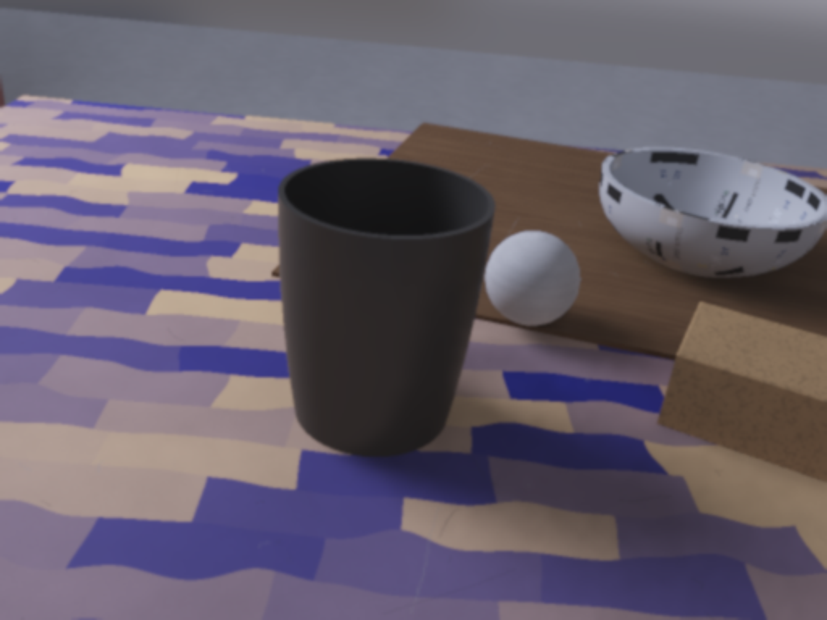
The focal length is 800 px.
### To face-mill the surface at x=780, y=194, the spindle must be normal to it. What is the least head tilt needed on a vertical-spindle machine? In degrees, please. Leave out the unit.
80

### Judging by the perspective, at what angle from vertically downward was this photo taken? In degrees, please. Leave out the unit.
61

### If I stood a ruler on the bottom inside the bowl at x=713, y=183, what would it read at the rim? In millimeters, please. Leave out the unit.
36

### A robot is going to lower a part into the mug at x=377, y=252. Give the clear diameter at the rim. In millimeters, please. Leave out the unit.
68

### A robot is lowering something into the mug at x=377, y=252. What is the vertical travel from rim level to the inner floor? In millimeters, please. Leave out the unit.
82

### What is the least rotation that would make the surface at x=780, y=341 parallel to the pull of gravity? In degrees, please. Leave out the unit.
90

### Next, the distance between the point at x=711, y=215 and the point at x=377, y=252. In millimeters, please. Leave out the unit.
322

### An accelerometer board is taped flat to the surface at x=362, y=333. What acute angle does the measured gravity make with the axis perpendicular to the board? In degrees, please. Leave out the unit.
87

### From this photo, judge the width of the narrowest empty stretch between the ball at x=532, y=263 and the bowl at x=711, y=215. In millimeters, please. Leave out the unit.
63

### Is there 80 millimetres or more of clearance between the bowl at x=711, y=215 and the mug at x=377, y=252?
Yes

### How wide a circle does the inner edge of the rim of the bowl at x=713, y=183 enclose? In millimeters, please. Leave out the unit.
115

